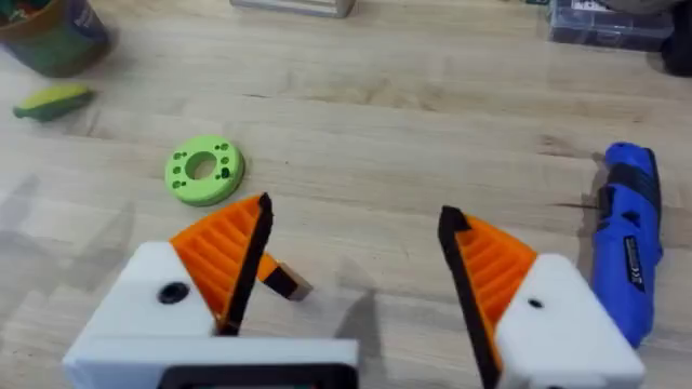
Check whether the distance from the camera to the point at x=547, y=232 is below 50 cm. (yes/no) Yes.
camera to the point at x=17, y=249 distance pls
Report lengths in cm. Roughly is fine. 46
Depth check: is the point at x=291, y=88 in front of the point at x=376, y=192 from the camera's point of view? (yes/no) No.
